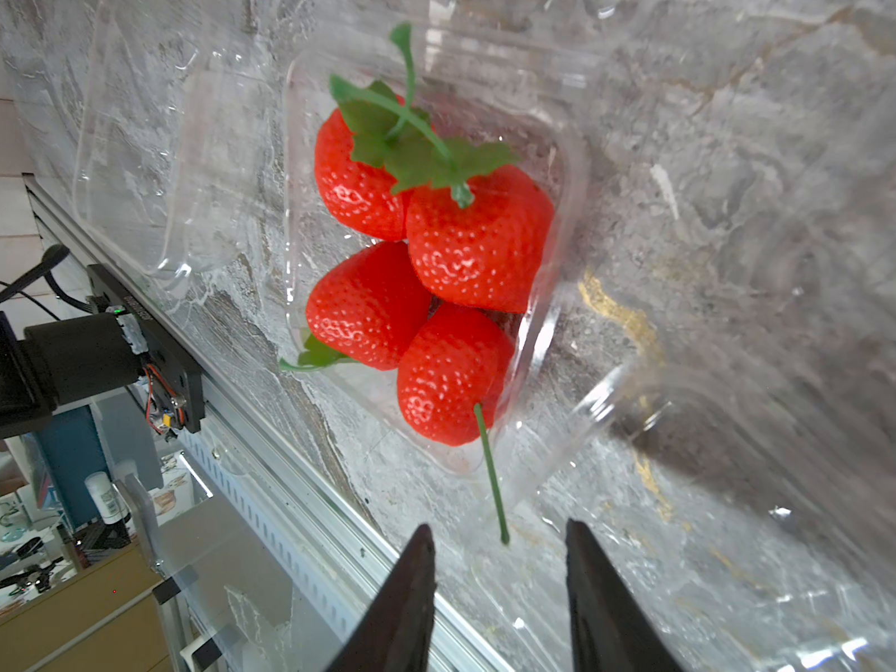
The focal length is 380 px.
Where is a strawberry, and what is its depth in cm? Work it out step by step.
Location: (367, 309)
Edges: (330, 272), (419, 328)
Size in the image = √((419 − 330)² + (328 − 272)²) = 105 px
Actual size ≈ 3.4 cm
Depth = focal length × actual size / size in the image = 380 × 3.4 / 105 = 12.3 cm
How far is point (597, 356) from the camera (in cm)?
11.6
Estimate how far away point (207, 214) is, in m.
0.223
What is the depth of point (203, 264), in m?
0.243
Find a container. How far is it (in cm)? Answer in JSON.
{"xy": [501, 87], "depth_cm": 11.0}
